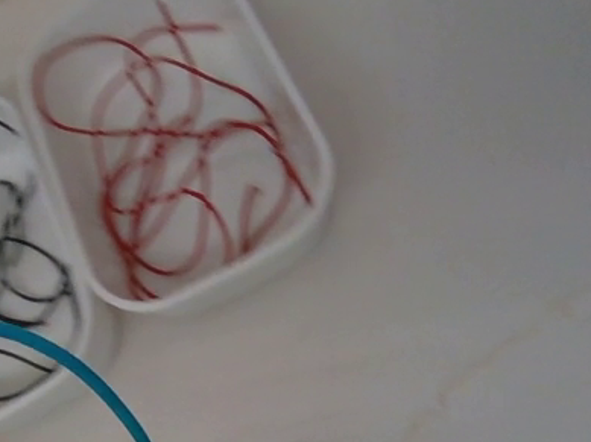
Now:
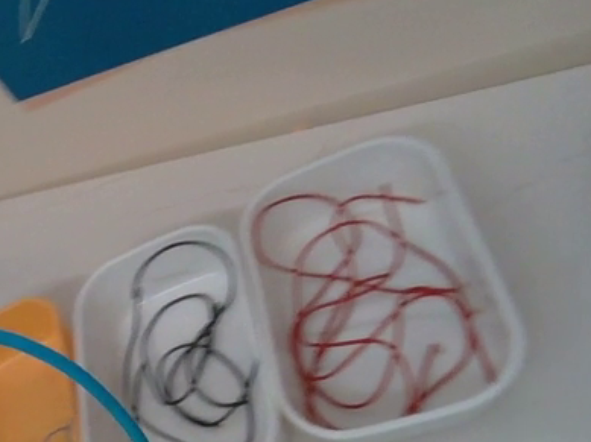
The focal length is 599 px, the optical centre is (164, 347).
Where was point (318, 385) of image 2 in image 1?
[137, 254]
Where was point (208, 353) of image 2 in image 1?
[21, 246]
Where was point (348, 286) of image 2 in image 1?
[153, 139]
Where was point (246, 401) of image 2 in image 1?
[68, 290]
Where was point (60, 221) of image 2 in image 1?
out of view
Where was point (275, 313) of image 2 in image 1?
[77, 184]
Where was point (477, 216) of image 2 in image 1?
[279, 33]
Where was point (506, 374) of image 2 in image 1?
[317, 199]
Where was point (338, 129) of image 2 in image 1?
out of view
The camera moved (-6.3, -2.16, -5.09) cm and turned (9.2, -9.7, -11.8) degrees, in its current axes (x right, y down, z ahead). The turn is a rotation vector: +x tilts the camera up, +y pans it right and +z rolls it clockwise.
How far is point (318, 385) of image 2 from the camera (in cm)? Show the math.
In image 1: (137, 254)
Lens distortion: small
Corrected for the turn = (137, 254) rotated by (-9.2, 9.7, 11.8) degrees = (248, 357)
Disparity in x = 248 - 318 = -70 px
Pixels from centre = 248 - 164 = 84 px
Depth = (focal length * move right - pixels from centre * move ahead) / disparity = (599 * (-6.3) - 84 * (-5.09)) / (-70) = (-3773.7 - (-427.56)) / (-70) = -3346.14 / (-70) = 47.8 cm
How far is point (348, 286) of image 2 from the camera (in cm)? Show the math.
In image 1: (153, 139)
Lens distortion: small
Corrected for the turn = (153, 139) rotated by (-9.2, 9.7, 11.8) degrees = (285, 251)
Disparity in x = 285 - 348 = -63 px
Pixels from centre = 285 - 164 = 121 px
Depth = (focal length * move right - pixels from centre * move ahead) / disparity = (599 * (-6.3) - 121 * (-5.09)) / (-63) = (-3773.7 - (-615.89)) / (-63) = -3157.81 / (-63) = 50.1 cm
